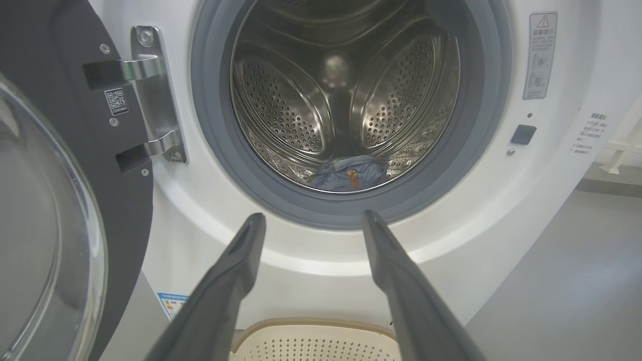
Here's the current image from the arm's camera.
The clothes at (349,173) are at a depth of 524 millimetres.
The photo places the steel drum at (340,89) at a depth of 609 millimetres.
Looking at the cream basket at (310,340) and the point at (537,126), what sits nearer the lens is the point at (537,126).
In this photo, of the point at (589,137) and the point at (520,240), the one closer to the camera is the point at (589,137).
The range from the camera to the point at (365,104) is 633 millimetres.
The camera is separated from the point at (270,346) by 398 millimetres.
